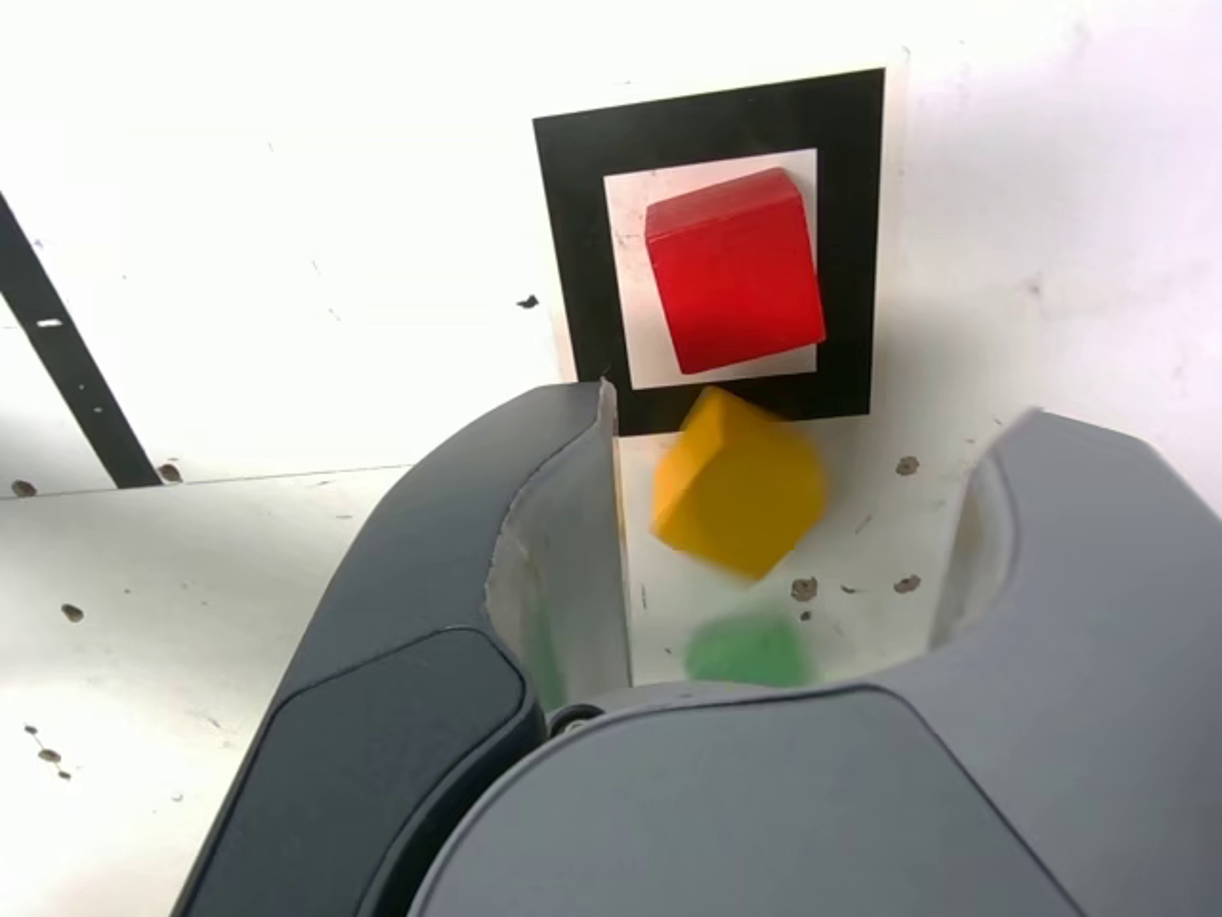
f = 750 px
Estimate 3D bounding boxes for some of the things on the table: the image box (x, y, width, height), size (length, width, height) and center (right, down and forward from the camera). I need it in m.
- red cube: [645, 168, 180, 206]; [0.040, 0.039, 0.043]; [0.033, -0.055, 0.208] m

